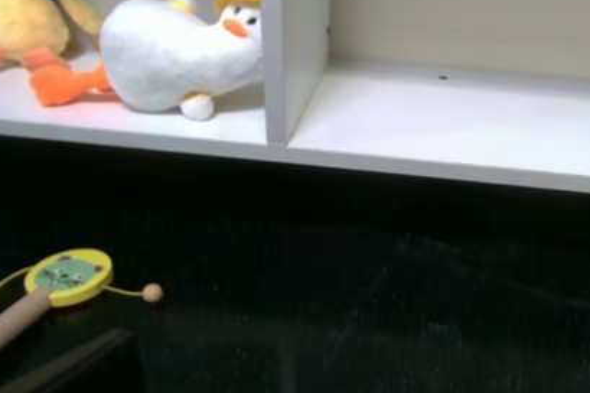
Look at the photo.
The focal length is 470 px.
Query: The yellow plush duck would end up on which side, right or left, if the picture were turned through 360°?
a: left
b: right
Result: a
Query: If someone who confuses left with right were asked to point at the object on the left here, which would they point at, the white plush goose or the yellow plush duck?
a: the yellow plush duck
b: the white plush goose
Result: b
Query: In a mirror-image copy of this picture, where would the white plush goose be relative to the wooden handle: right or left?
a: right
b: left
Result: b
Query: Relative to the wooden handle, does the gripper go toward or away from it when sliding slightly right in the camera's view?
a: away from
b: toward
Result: a
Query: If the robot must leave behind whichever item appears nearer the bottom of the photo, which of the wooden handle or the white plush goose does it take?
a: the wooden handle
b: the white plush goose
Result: b
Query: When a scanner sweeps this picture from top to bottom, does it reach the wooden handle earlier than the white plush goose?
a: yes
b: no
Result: b
